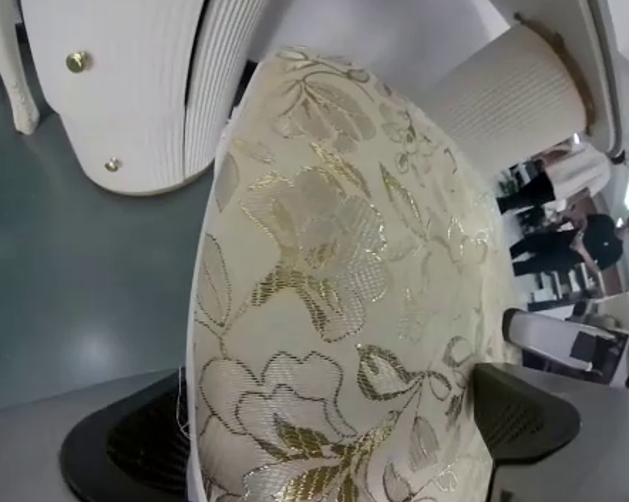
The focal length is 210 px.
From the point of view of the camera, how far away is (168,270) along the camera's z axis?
429 millimetres

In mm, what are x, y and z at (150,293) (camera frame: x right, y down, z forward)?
(-344, 83, 395)

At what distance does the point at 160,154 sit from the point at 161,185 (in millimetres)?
103

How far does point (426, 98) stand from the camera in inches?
16.40

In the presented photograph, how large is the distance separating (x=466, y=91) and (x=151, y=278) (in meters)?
0.80

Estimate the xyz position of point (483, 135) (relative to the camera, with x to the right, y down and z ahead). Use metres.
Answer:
(0.373, -0.272, 0.375)

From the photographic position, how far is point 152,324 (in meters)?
0.38

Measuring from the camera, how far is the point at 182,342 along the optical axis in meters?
0.39

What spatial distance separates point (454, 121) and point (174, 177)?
0.64m

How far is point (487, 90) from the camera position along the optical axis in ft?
1.06

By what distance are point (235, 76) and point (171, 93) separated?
5.93 inches

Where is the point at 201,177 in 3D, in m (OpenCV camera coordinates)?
(-0.302, -0.198, 0.538)

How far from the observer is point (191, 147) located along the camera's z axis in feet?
1.33

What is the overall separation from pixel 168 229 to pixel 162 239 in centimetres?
2.7

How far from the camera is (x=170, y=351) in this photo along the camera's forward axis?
1.226 feet

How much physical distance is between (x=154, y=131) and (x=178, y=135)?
0.05 metres

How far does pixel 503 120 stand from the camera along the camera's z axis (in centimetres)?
33.4

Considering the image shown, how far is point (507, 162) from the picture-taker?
1.253 feet
